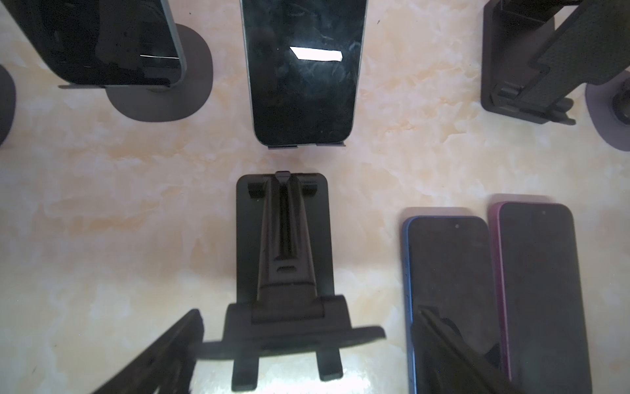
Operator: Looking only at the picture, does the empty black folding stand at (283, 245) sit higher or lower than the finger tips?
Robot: higher
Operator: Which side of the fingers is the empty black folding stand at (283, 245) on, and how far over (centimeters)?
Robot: left 1.1
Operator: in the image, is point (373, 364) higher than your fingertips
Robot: no
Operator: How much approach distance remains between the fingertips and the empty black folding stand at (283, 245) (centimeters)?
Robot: 2.7
